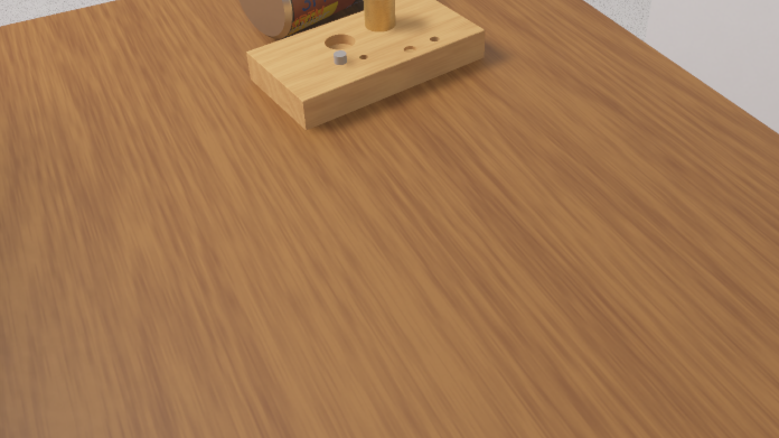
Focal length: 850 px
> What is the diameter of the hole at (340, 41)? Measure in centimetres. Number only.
2.4
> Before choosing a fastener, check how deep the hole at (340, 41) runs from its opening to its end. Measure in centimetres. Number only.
0.9
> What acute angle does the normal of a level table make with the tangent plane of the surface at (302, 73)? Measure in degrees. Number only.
90
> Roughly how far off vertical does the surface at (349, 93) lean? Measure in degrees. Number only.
0
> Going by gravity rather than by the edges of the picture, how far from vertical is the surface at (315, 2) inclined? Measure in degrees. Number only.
4
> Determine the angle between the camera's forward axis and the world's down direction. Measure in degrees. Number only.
48
